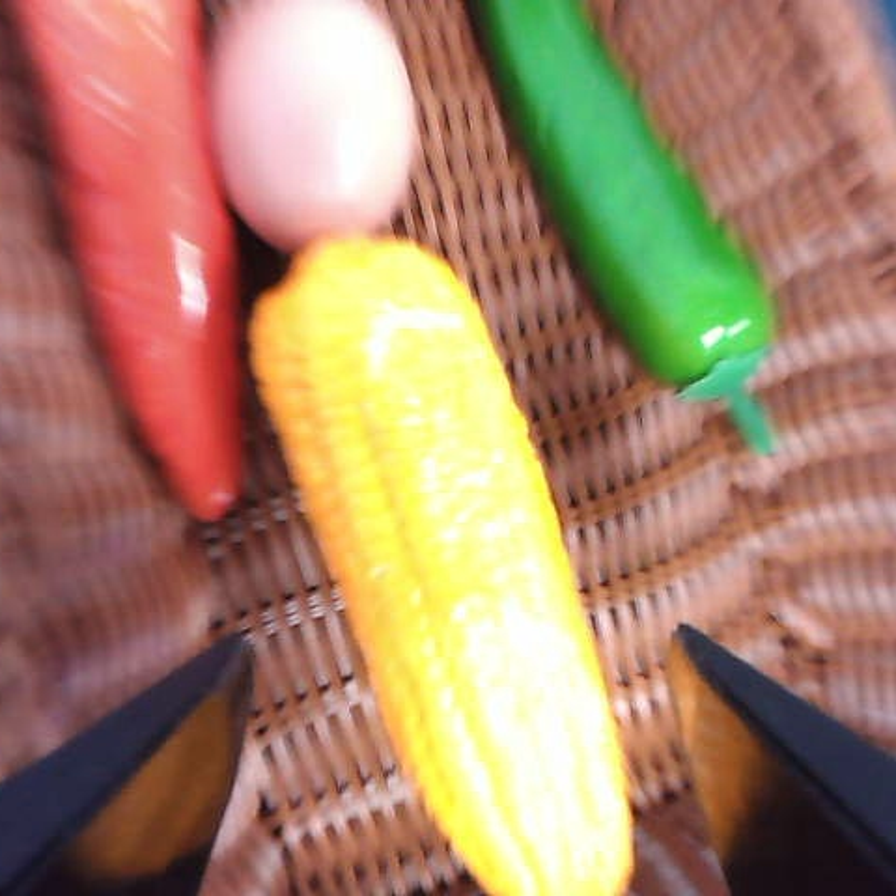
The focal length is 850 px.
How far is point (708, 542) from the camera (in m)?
0.21
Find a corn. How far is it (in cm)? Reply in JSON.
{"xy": [441, 581], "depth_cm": 15.3}
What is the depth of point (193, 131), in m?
0.17
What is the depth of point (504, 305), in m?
0.21
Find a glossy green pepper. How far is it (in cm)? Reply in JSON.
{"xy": [628, 196], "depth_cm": 19.0}
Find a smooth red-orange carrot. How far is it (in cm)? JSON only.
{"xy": [144, 243], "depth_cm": 16.9}
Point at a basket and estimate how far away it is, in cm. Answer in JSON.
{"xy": [822, 560], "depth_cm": 20.1}
